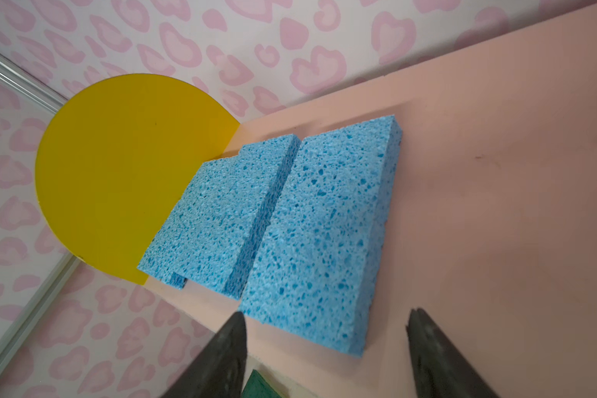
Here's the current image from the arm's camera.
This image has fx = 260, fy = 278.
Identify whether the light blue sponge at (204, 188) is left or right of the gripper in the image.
left
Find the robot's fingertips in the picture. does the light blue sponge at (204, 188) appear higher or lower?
higher
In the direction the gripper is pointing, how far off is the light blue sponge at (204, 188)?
16.4 cm
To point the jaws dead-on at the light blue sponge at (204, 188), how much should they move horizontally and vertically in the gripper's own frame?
11.9 cm to the left and 3.7 cm down
